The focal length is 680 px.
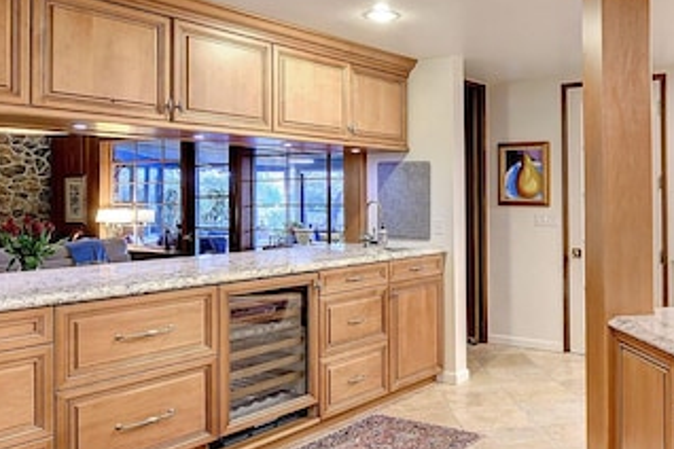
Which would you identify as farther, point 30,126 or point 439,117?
point 439,117

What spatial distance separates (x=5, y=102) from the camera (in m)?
3.06

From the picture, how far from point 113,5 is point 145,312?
1.42m

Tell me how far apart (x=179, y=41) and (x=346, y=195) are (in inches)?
79.3

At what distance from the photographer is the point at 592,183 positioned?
8.43 feet

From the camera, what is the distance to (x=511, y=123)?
5.93 meters

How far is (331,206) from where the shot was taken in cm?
569

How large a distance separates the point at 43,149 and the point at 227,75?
12.0 ft

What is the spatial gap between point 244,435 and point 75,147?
136 inches

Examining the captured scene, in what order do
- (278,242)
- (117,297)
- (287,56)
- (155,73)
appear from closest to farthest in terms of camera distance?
1. (117,297)
2. (155,73)
3. (287,56)
4. (278,242)

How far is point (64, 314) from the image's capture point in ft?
9.30

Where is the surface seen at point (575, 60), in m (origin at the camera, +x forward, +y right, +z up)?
(4.95, 1.77, 1.21)

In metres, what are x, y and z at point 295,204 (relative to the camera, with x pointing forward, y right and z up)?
(6.03, -0.32, 0.16)

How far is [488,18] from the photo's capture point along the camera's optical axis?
12.8ft

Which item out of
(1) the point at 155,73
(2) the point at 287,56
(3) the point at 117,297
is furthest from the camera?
(2) the point at 287,56

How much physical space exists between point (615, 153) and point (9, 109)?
244cm

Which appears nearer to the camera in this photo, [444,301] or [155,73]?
[155,73]

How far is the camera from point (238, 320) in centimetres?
355

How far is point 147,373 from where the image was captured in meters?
3.11

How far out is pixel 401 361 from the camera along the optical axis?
4508 mm

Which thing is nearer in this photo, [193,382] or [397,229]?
[193,382]

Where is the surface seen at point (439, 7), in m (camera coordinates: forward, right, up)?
(3.72, 0.57, 1.15)

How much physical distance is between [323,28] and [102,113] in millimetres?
1455
